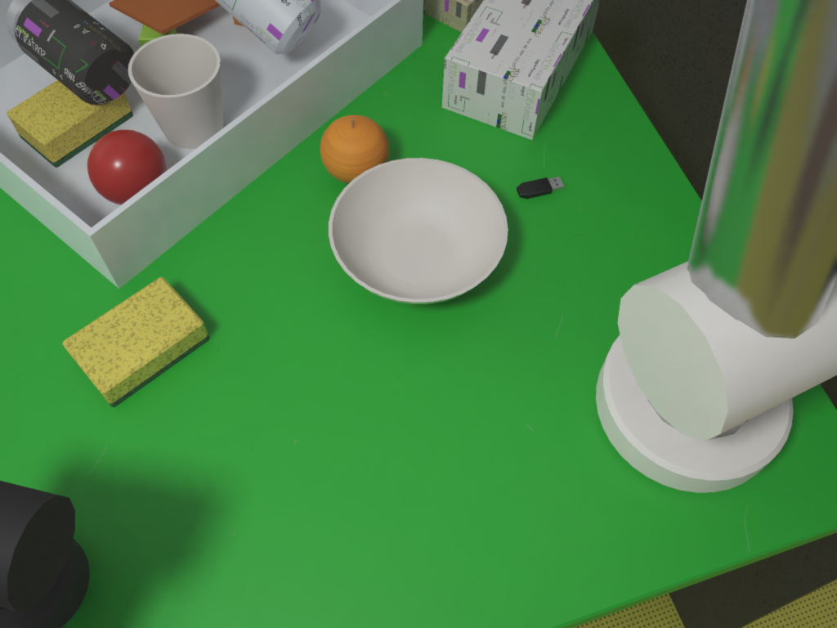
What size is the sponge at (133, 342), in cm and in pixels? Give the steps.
Physical size ≈ 9.2 cm
Opposite edges: (87, 375), (187, 304)
Size in pixels = √((187 - 87)² + (375 - 304)²) = 123 px
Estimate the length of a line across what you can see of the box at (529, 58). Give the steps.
Physical size ≈ 10.8 cm
Opposite edges: (468, 24), (565, 78)
Size in pixels = √((565 - 468)² + (78 - 24)²) = 111 px
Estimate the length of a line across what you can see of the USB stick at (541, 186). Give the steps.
Physical size ≈ 4.3 cm
Opposite edges: (518, 192), (562, 182)
Size in pixels = √((562 - 518)² + (192 - 182)²) = 45 px
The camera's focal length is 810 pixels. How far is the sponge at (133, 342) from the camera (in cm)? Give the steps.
Distance from the camera = focal length · physical size / size in pixels = 810 · 9.2 / 123 = 60.6 cm
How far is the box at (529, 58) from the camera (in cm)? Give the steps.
Distance from the camera = focal length · physical size / size in pixels = 810 · 10.8 / 111 = 78.8 cm
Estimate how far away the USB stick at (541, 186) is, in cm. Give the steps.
Distance from the camera = focal length · physical size / size in pixels = 810 · 4.3 / 45 = 77.4 cm
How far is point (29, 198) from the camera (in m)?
0.686
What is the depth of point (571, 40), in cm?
77.0
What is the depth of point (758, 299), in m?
0.459
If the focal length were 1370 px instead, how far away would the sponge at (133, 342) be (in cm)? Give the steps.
Distance from the camera = focal length · physical size / size in pixels = 1370 · 9.2 / 123 = 102.5 cm
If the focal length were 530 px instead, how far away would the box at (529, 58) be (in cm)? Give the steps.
Distance from the camera = focal length · physical size / size in pixels = 530 · 10.8 / 111 = 51.6 cm
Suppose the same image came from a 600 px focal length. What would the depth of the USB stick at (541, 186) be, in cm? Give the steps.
Distance from the camera = focal length · physical size / size in pixels = 600 · 4.3 / 45 = 57.3 cm
